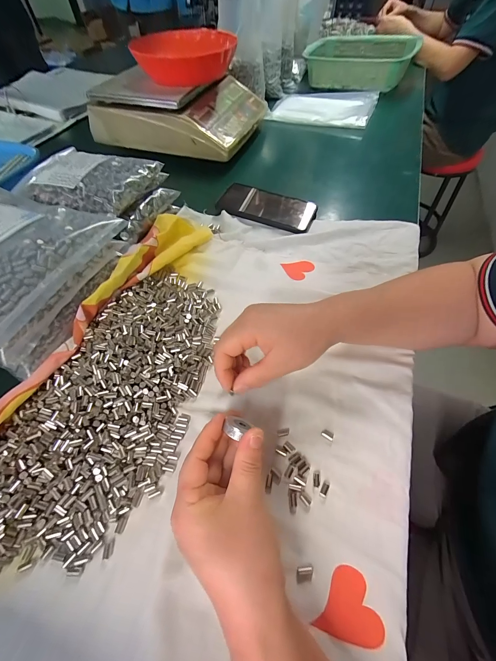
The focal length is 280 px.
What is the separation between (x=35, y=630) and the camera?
0.20 metres

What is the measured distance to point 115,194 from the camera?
1.192ft

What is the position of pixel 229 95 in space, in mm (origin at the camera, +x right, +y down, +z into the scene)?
(-42, -522, 623)

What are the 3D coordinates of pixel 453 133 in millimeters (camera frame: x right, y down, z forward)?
(823, -791, 1126)

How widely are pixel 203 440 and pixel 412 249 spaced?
0.40 meters

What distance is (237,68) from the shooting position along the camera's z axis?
0.67 meters

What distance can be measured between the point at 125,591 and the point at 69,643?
0.04 meters

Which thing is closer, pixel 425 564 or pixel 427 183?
pixel 425 564

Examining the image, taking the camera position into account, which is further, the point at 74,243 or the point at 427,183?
the point at 427,183

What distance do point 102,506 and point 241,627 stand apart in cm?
14.7

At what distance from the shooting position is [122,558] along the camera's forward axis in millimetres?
223

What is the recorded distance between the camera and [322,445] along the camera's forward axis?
268mm

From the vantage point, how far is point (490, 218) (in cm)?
149.8

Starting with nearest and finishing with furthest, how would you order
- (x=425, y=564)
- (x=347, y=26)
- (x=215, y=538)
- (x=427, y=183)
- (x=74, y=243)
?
(x=215, y=538) < (x=74, y=243) < (x=425, y=564) < (x=347, y=26) < (x=427, y=183)

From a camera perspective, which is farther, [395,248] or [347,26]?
[347,26]

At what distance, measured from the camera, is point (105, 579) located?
0.22 m

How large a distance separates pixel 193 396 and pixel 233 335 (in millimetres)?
105

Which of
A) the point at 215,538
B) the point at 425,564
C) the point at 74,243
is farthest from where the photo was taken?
the point at 425,564

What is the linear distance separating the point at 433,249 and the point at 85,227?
1.78 meters

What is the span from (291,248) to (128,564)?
40.3 cm

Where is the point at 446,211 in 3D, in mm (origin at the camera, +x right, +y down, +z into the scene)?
(1011, -604, 1429)

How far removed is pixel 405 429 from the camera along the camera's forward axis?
0.892 ft

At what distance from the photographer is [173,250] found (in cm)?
39.9
